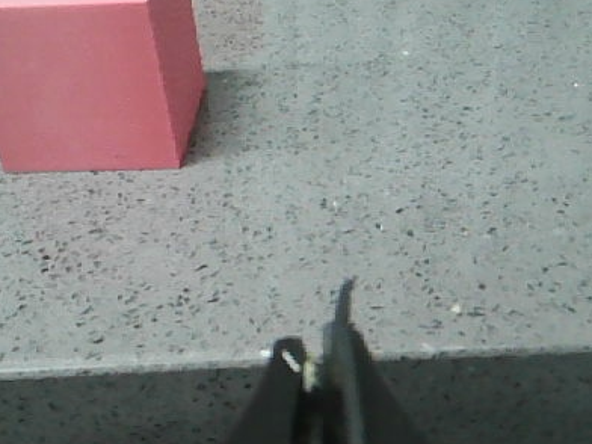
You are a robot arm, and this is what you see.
By my estimate, the red foam cube @ <82, 50> is 0.229 m from the camera.
The surface at <204, 402> sits 0.193 m from the camera.
In this image, the depth of the surface at <185, 339> is roughly 0.192 m.
Checking the surface at <308, 200> against the surface at <331, 369>, the farther from the camera turns out to be the surface at <308, 200>.
The z-distance from the camera to the surface at <98, 101> is 0.240 m.
